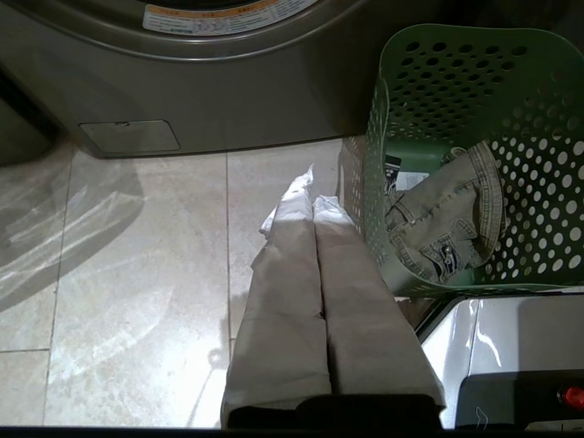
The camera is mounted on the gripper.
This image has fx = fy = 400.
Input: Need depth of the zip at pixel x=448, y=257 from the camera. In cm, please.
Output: 67.7 cm
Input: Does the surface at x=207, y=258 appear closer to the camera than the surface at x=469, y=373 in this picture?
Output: No
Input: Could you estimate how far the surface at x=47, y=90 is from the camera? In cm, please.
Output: 58.5 cm
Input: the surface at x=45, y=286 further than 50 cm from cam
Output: Yes
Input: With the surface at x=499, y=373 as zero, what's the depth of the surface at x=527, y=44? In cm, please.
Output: 10.2 cm
